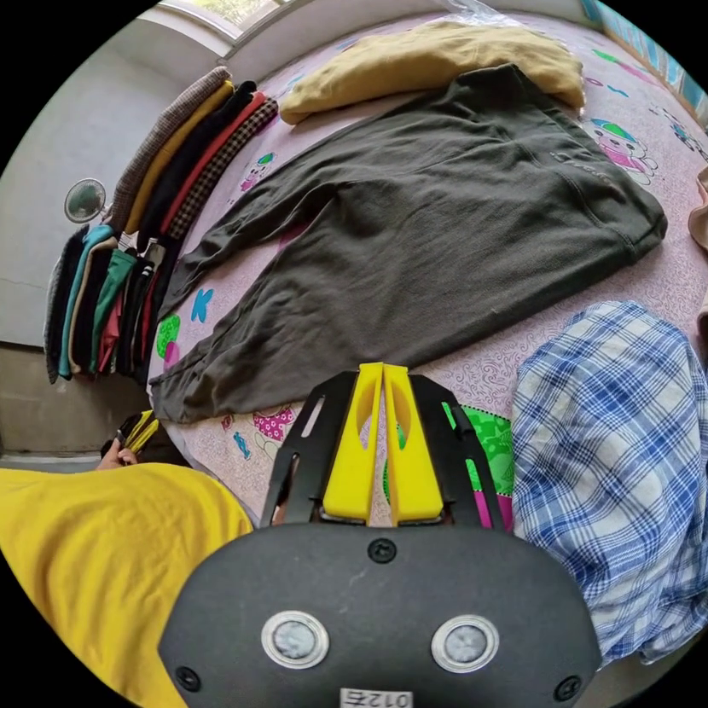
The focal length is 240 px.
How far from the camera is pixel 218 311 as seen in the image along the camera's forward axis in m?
0.486

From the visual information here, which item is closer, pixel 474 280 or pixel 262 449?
pixel 474 280

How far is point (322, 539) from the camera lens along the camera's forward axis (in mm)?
44

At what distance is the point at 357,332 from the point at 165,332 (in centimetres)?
72.5

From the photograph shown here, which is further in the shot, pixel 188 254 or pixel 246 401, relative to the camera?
pixel 188 254

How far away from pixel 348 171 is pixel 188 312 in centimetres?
53.6

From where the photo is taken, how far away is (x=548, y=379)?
0.486 ft

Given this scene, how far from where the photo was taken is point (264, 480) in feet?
1.128

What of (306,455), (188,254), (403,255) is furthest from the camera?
(188,254)

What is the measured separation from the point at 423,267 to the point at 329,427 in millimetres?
231

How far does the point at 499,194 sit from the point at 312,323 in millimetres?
297

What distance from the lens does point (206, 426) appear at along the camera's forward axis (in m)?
0.445

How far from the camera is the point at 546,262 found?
190mm

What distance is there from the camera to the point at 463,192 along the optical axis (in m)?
0.242

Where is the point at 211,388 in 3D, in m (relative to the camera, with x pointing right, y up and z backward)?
(-0.285, -0.065, -0.430)

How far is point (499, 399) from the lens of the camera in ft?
0.676

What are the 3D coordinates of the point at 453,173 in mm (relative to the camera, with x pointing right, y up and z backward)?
(129, 249, -258)

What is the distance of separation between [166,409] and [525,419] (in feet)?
2.657

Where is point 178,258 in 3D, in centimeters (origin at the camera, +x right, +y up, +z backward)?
(-67.8, 36.9, -74.9)

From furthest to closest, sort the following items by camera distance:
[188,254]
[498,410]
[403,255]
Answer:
[188,254] → [403,255] → [498,410]

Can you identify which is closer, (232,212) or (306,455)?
(306,455)

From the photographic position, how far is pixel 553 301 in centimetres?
18.7

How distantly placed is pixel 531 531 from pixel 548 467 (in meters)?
0.049
